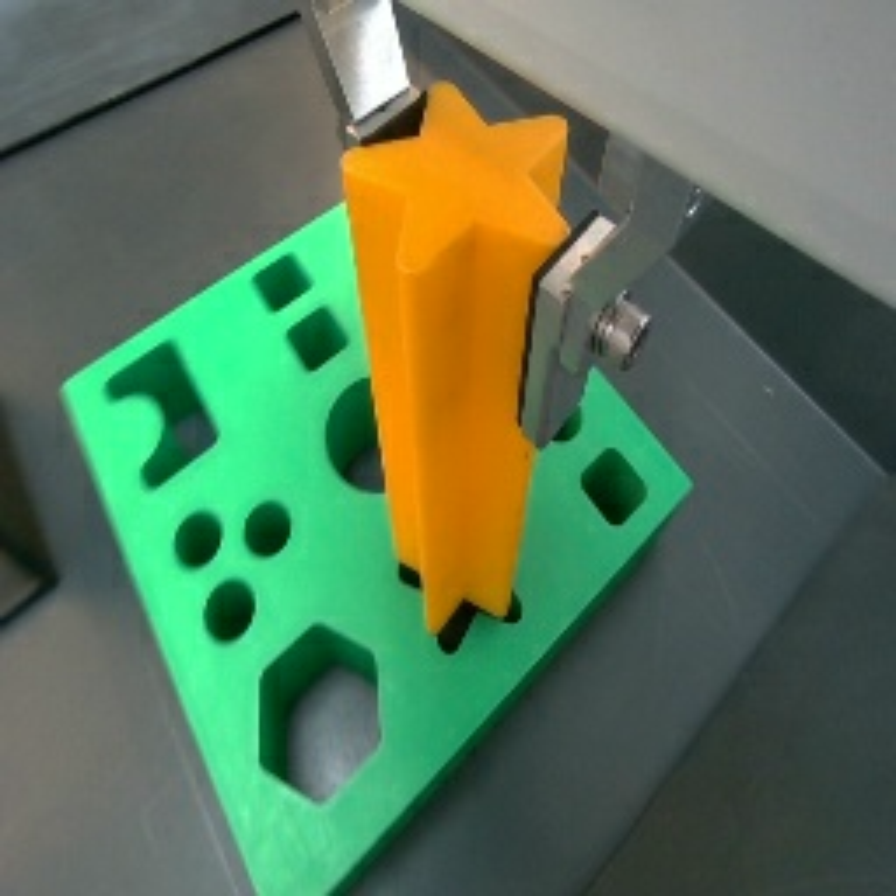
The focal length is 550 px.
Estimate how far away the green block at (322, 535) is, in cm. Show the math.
Physical size: about 23.7 cm
Endpoints: (120, 351), (506, 702)
Size in pixels = sqrt((506 - 120)^2 + (702 - 351)^2) = 522 px
Depth = focal length * physical size / size in pixels = 550 * 23.7 / 522 = 25.0 cm
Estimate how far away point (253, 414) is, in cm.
27.5
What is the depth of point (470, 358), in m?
0.135
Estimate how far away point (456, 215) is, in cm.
11.4
